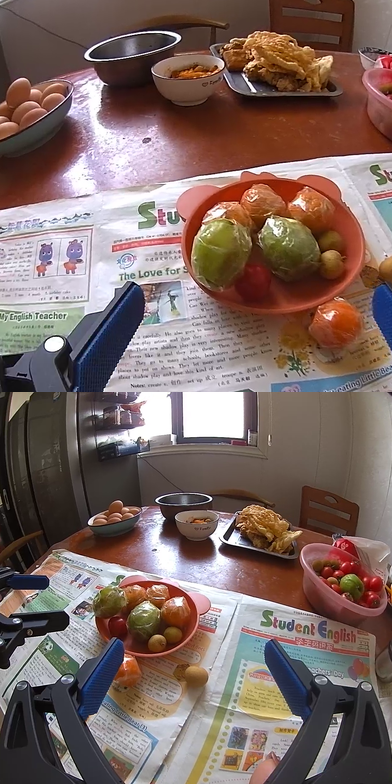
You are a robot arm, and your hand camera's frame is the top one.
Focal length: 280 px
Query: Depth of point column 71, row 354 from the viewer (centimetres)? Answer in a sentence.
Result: Measured from the camera, point column 71, row 354 is 7.0 centimetres away.
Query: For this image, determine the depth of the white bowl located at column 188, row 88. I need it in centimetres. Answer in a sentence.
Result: From where the picture was taken, the white bowl located at column 188, row 88 is about 39.1 centimetres away.
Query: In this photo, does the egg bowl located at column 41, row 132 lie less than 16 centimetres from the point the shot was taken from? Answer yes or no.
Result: No
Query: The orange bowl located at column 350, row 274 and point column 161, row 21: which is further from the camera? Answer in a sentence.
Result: Seen from the camera, of the orange bowl located at column 350, row 274 and point column 161, row 21 the further one is point column 161, row 21.
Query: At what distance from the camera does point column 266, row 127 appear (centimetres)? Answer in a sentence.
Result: Along the camera's viewing axis, point column 266, row 127 is 38.2 centimetres out.
